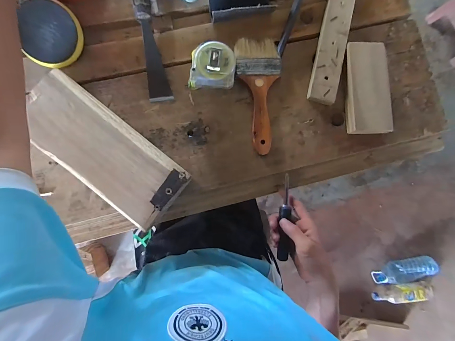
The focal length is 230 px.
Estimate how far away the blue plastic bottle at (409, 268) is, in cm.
113.1
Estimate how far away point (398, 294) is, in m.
1.086
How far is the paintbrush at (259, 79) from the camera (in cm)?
36.6
